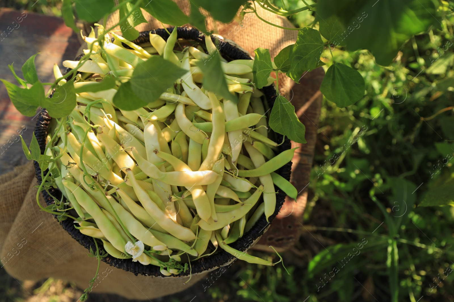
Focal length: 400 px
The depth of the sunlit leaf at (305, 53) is 20.9 inches.
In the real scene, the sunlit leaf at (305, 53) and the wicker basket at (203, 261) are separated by 13.9 inches, point to point.
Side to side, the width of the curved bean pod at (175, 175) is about 0.8 inches.
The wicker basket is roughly 15.7 inches across.
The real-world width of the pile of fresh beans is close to 14.1 inches.
